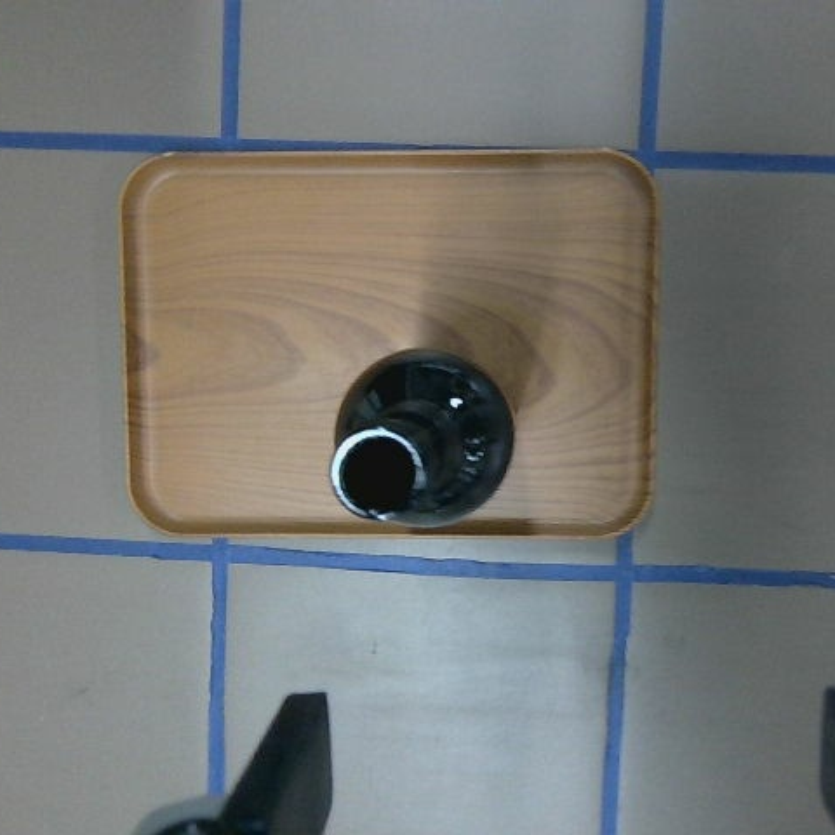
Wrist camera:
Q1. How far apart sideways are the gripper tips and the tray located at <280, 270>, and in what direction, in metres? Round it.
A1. left by 0.15 m

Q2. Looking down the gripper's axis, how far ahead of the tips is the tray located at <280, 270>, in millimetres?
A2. about 325 mm

